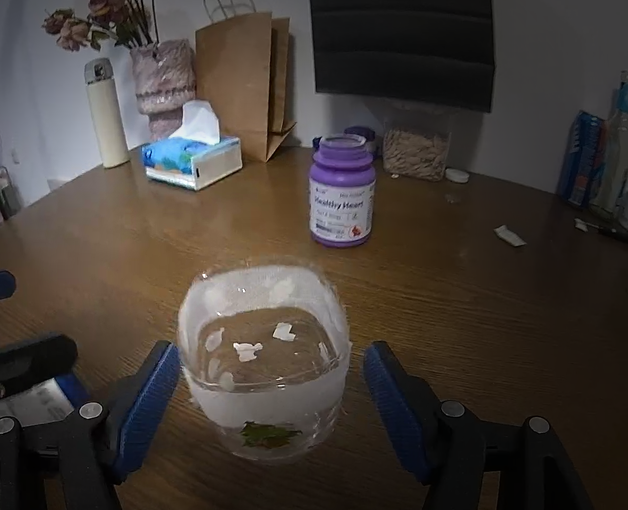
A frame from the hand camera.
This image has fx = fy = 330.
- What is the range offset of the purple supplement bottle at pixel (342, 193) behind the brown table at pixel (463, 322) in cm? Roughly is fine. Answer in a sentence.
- Depth-wise, the purple supplement bottle at pixel (342, 193) exceeds the brown table at pixel (463, 322) by 5 cm.
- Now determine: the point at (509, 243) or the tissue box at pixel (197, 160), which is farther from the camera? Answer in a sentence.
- Of the point at (509, 243) and the tissue box at pixel (197, 160), the camera is farther from the tissue box at pixel (197, 160).
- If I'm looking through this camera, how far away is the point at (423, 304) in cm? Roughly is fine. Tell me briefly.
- The depth of the point at (423, 304) is 25 cm.
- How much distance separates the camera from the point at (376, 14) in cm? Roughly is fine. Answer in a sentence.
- Relative to the camera, the point at (376, 14) sits at a depth of 34 cm.
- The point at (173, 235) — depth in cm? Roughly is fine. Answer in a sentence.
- The range from the camera to the point at (173, 235) is 34 cm.
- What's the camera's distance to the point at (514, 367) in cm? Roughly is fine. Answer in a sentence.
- Seen from the camera, the point at (514, 367) lies at a depth of 20 cm.
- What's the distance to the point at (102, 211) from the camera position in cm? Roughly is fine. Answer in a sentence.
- The estimated depth of the point at (102, 211) from the camera is 40 cm.
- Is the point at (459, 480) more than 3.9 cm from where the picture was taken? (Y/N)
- Y
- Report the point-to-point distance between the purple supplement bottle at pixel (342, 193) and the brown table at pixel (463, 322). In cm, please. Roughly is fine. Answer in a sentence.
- The direct distance between the purple supplement bottle at pixel (342, 193) and the brown table at pixel (463, 322) works out to 15 cm.
